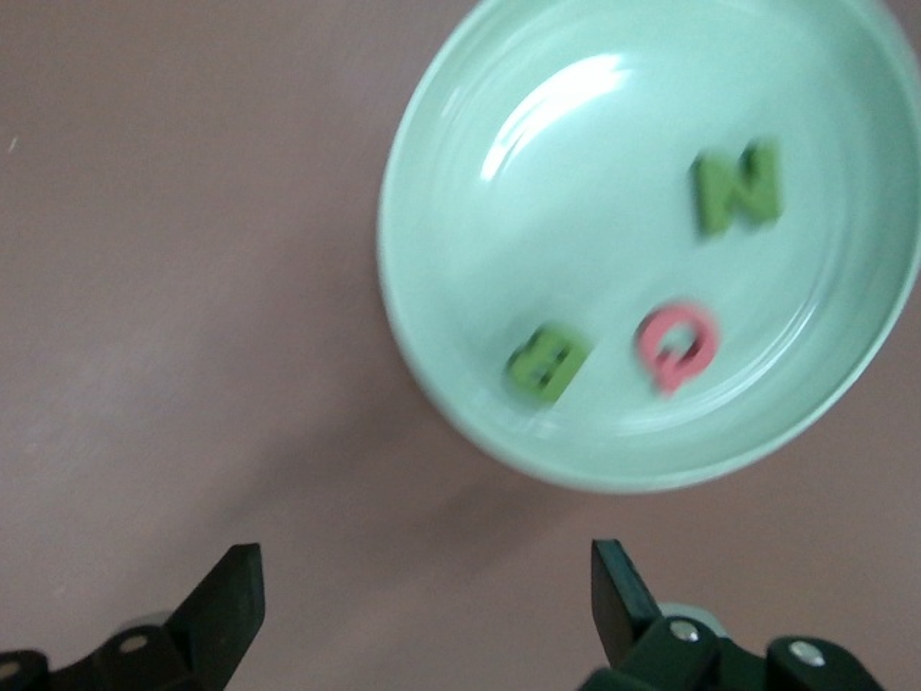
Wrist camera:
Relative to the jaws, the side-to-side position of the round shallow pale green plate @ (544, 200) is 4.3 cm right.
Judging by the wrist camera, the tool tip reaches alignment with the round shallow pale green plate by moving up.
Looking down the gripper's axis, the fingertips are behind the round shallow pale green plate by 6.7 cm.
